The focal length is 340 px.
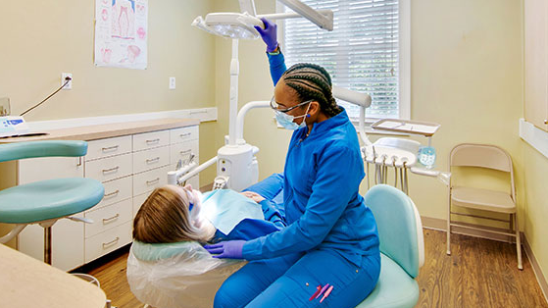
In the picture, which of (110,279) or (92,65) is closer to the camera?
(110,279)

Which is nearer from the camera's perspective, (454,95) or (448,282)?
(448,282)

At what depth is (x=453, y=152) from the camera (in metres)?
2.67

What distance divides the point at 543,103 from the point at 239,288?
5.80ft

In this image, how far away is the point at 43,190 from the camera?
147cm

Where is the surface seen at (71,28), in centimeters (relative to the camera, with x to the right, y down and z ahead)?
(-134, -83, 223)

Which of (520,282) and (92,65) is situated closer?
(520,282)

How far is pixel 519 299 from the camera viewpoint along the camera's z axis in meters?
1.84

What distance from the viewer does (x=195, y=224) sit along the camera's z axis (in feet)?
4.14

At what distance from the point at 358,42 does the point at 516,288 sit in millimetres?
2181

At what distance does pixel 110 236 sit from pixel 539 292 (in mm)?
2573

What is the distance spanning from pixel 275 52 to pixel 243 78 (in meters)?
2.13

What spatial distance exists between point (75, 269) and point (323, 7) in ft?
9.46

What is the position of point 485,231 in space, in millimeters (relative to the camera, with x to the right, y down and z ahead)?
(1681, 619, 2656)

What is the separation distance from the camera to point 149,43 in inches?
112

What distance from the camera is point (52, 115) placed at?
7.10 feet

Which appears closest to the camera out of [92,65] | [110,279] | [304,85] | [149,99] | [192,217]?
[304,85]

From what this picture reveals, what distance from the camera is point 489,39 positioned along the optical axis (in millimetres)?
2541

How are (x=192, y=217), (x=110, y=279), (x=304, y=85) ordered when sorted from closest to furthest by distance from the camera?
(x=304, y=85), (x=192, y=217), (x=110, y=279)

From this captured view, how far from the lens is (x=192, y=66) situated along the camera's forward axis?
3382mm

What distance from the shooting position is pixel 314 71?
3.65 ft

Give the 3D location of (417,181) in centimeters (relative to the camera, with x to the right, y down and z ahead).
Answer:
(123, 24, 288)

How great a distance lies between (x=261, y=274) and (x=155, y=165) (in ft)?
5.26
